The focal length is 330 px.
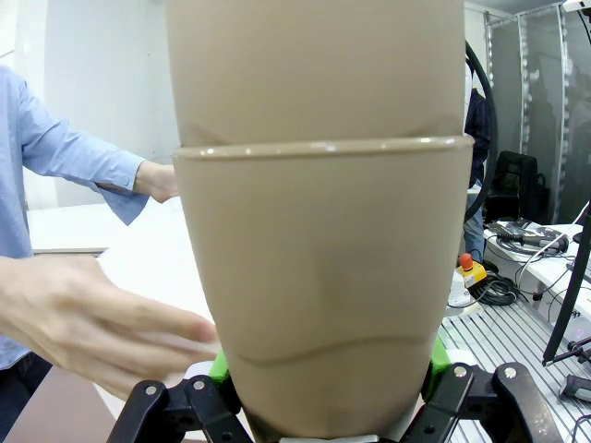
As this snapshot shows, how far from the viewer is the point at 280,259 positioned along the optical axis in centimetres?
6.8

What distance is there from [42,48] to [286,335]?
2089 millimetres

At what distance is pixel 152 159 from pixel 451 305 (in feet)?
10.122

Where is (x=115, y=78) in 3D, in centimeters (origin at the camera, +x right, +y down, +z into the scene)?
(-142.2, -117.9, 219.8)

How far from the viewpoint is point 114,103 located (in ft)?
7.367

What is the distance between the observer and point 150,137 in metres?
3.033

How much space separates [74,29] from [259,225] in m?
2.374

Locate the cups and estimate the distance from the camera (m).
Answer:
(323, 278), 0.069 m

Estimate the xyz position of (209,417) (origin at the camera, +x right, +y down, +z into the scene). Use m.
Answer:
(-0.026, 0.056, 0.086)

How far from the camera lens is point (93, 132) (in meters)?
1.959

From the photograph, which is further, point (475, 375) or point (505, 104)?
point (505, 104)

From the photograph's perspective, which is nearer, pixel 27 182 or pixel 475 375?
pixel 475 375

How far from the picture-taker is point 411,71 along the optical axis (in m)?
0.057

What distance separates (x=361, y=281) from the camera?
6.9 centimetres

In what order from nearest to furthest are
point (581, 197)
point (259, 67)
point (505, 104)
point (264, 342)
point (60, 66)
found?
point (259, 67), point (264, 342), point (60, 66), point (581, 197), point (505, 104)

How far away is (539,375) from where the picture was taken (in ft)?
1.748

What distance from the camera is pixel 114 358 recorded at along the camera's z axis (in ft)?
0.524
